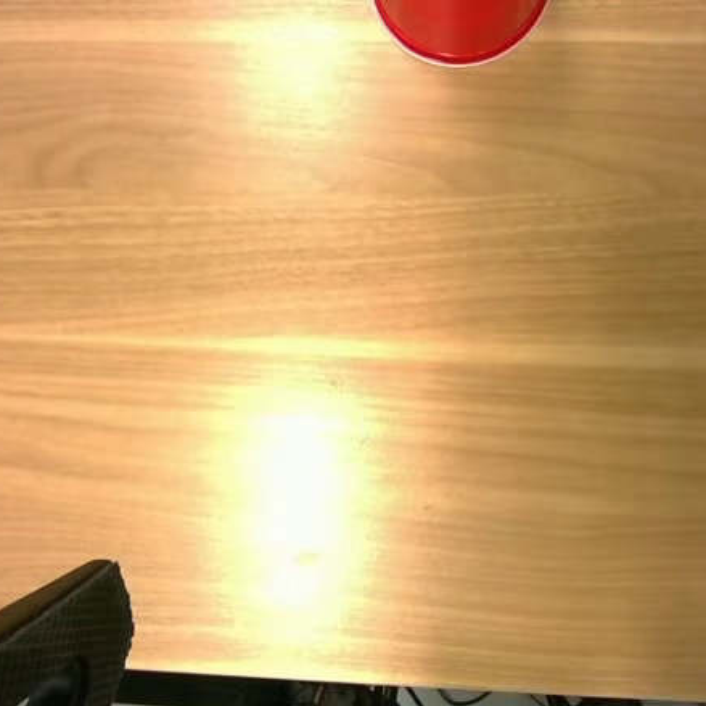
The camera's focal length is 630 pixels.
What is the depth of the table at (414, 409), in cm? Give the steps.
Physical span ≈ 32.3 cm
Edge pixels: (414, 61), (414, 682)
Span in pixels = 682 - 61 = 621 px
Depth = focal length × physical span / span in pixels = 630 × 32.3 / 621 = 32.8 cm
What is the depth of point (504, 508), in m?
0.326
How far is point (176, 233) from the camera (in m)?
0.328
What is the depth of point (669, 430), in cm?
32.2
